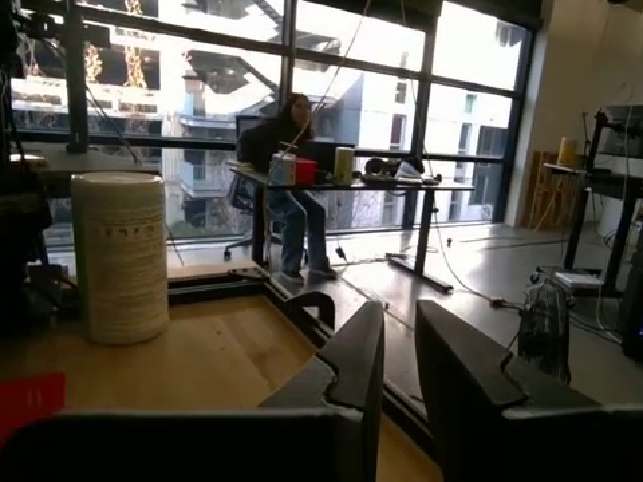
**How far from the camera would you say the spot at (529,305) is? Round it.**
The camera is 182 centimetres from the spot at (529,305).

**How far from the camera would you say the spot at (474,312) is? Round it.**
The camera is 283 centimetres from the spot at (474,312).

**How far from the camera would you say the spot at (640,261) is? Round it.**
The camera is 242 centimetres from the spot at (640,261).

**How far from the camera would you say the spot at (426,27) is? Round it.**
The camera is 388 centimetres from the spot at (426,27).

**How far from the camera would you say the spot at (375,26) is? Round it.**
The camera is 370 centimetres from the spot at (375,26).

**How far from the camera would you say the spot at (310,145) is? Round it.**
The camera is 261 centimetres from the spot at (310,145).

